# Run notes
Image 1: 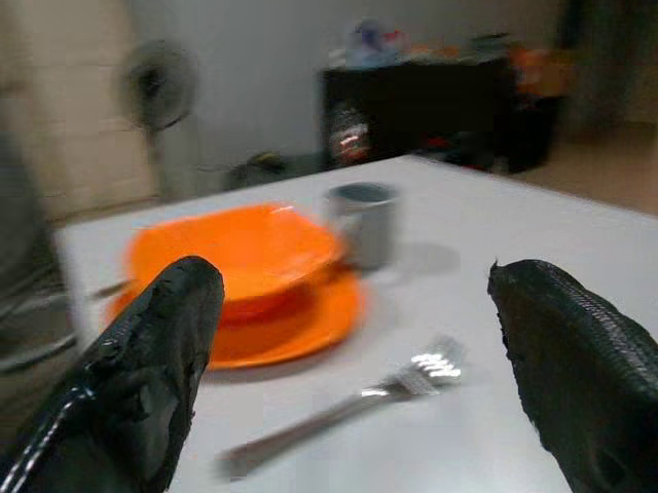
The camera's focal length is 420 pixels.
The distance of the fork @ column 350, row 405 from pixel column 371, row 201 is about 26 cm.
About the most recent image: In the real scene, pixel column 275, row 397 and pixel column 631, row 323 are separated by 29 cm, point to point.
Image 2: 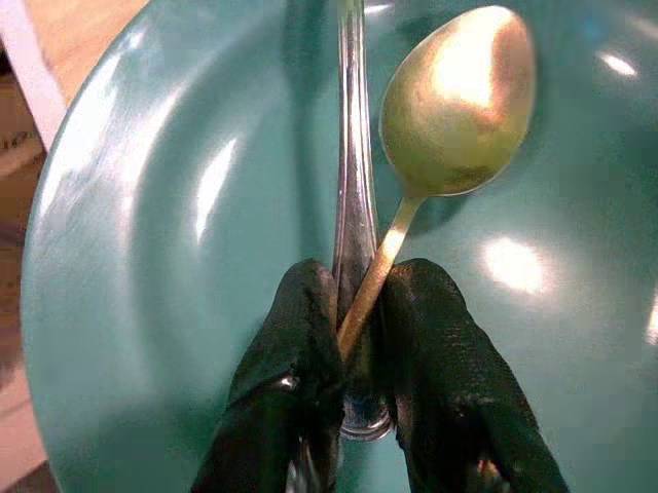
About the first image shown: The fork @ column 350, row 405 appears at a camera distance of 31 cm.
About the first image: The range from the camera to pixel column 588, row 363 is 7 cm.
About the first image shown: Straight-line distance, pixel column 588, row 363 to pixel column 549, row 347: 1 cm.
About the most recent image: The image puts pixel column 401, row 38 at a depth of 12 cm.
